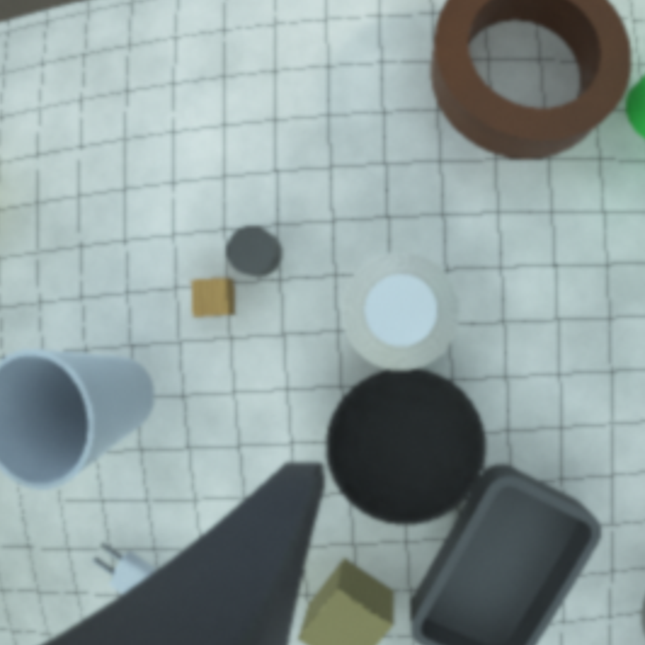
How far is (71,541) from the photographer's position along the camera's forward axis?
0.427 meters

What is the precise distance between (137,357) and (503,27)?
0.311 metres

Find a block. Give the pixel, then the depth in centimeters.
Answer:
(347,617), 35.3 centimeters

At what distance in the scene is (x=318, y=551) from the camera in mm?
407

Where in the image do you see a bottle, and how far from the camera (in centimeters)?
[401,311], 28.1 centimeters

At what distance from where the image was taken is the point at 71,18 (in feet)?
1.394

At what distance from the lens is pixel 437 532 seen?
0.398 m

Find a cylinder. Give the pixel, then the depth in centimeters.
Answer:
(253, 250), 38.3 centimeters

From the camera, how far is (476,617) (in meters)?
0.393

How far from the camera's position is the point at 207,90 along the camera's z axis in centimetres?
41.3

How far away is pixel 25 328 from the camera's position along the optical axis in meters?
0.429

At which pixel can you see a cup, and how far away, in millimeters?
(52, 413), 376 millimeters

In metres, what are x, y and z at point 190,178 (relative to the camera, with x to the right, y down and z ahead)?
(-0.084, -0.091, 0.415)

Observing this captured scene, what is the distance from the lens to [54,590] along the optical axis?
430 mm

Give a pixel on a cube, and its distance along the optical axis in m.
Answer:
(212, 297), 0.391 m

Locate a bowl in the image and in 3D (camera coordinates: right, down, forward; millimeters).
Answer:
[406,447], at (50, 75, 396)

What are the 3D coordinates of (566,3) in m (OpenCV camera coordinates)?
(0.134, -0.190, 0.346)
